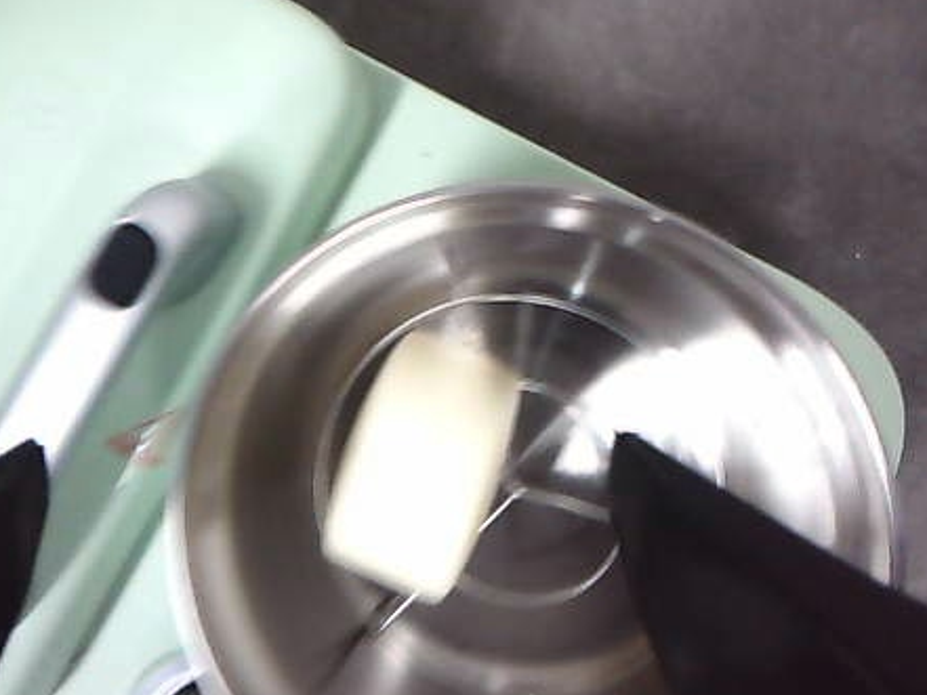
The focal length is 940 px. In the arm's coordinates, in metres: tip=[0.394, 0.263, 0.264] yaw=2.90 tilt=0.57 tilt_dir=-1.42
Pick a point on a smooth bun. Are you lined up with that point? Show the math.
Smooth bun: pixel (419, 462)
Spot straight below the gripper: (424, 432)
Gap right in the image ≈ -0.001 m
Gap up in the image ≈ -0.008 m
Image right, in the arm's axes = (cos(yaw), sin(yaw)) = (cos(2.90), sin(2.90)) = (-0.971, 0.239)
Image up, in the arm's axes = (-sin(yaw), cos(yaw)) = (-0.239, -0.971)
Move = gap right · image right + gap up · image up = -0.001 · (-0.971, 0.239) + (-0.008) · (-0.239, -0.971) = (0.003, 0.008) m
New position = tip + move = (0.394, 0.263) + (0.003, 0.008) = (0.397, 0.271) m
Length of the move = √(0.003² + 0.008²) = 0.009 m
Lined up (within 0.02 m)? 0.009 < 0.02, so yes
